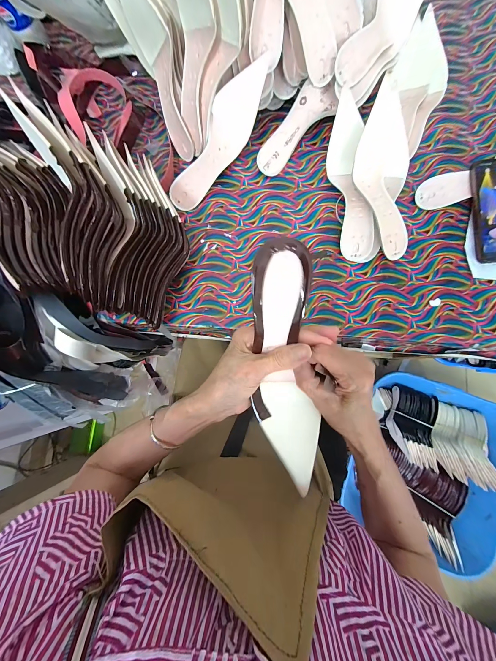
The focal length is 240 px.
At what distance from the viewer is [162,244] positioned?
0.381 metres

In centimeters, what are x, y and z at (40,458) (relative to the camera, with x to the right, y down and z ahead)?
(-90.1, 55.3, 103.5)

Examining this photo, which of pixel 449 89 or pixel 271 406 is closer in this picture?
pixel 271 406

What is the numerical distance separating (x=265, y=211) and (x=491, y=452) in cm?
115.9

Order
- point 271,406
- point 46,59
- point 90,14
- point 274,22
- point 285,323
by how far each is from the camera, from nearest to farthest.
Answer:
1. point 285,323
2. point 271,406
3. point 274,22
4. point 90,14
5. point 46,59

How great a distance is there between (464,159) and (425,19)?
0.764 ft

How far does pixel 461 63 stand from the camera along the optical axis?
44.5cm

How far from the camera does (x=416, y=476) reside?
0.907 m

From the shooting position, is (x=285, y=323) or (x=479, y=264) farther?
(x=479, y=264)

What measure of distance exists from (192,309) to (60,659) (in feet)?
1.191

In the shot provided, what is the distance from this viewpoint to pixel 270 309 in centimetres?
21.7

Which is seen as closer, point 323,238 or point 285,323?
point 285,323

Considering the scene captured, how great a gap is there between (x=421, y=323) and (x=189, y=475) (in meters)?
0.432

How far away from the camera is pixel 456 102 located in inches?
16.97

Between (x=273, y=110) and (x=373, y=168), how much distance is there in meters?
0.243

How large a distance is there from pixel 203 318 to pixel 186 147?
32.2 cm

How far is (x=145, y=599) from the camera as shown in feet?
0.559

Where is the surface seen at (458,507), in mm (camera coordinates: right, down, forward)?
(779, 653, 883)

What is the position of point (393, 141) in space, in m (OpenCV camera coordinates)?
(0.230, -0.299, 0.376)

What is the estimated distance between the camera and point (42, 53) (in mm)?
492

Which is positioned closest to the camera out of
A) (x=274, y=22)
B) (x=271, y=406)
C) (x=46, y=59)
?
(x=271, y=406)

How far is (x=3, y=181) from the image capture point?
0.338 m

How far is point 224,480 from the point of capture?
1.096ft
